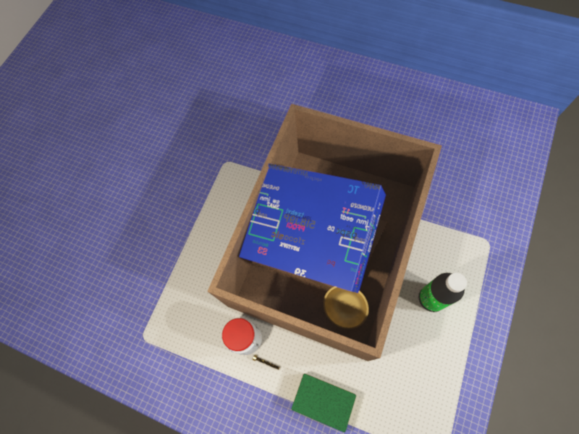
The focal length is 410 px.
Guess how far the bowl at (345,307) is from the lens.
0.799 m

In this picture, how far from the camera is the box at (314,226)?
0.707 m

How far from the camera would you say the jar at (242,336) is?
0.725 m

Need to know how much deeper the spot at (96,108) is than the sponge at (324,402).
0.313 m

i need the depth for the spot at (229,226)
0.910 m

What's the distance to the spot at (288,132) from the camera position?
0.817 m

